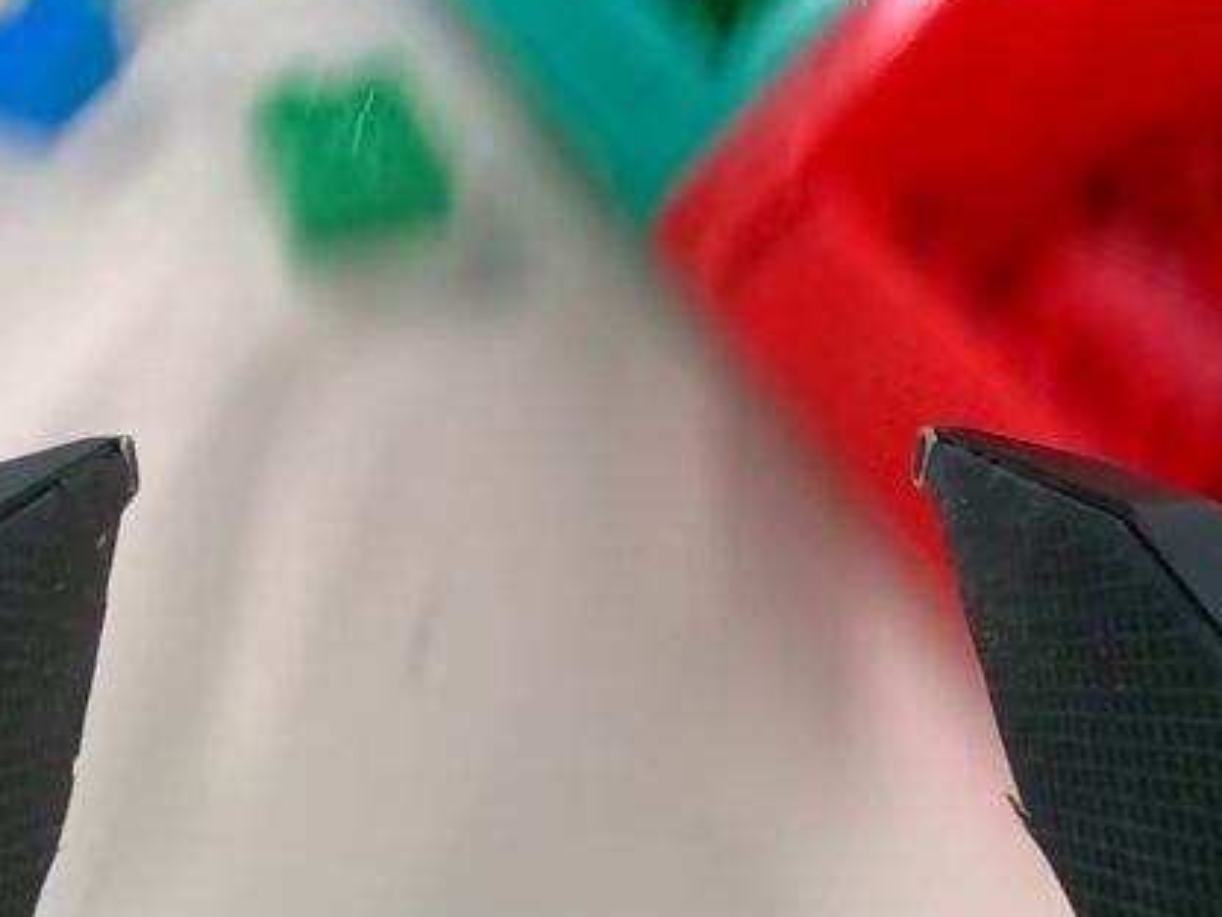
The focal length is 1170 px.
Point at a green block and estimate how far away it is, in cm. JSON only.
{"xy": [348, 148], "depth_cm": 21.9}
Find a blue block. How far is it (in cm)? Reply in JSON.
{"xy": [45, 60], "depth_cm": 23.3}
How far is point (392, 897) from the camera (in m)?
0.15
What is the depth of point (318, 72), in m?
0.27
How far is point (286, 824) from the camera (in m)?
0.15
